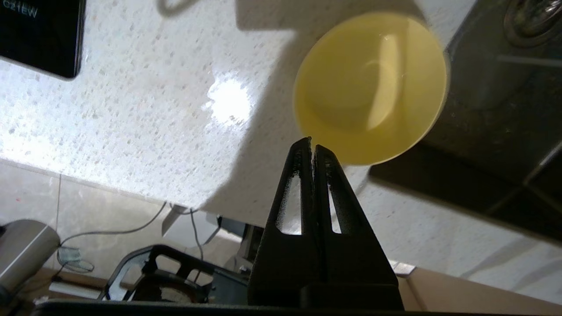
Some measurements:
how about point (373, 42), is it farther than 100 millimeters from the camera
Yes.
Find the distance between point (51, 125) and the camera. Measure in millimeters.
265 millimeters.
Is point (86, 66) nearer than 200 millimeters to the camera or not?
No.
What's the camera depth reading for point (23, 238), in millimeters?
1194 millimeters.
